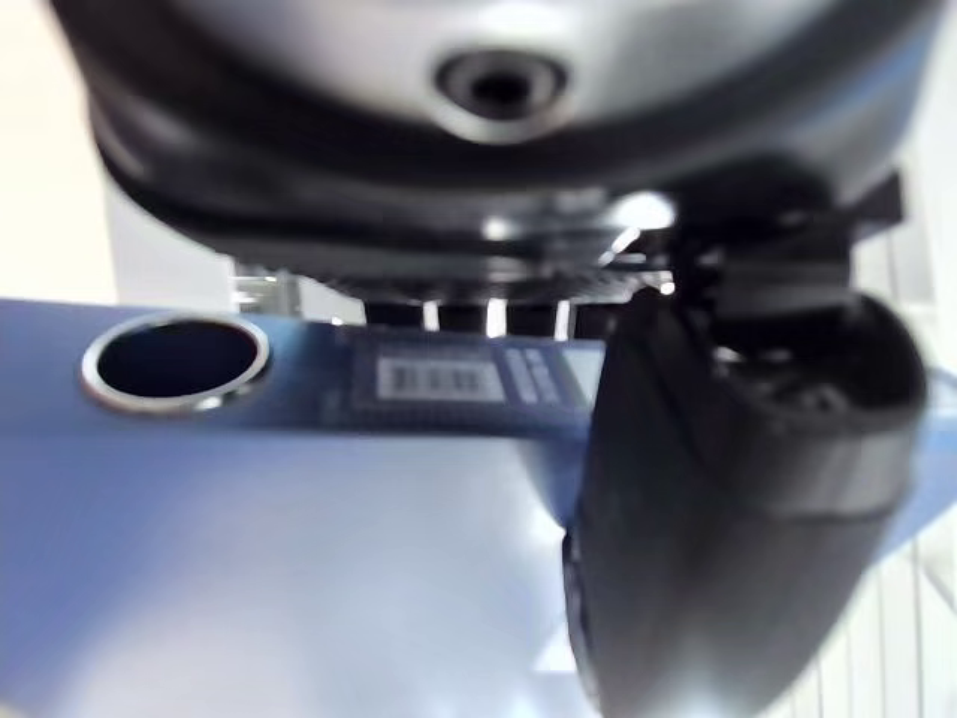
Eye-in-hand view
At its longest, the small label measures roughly 2 centimeters.
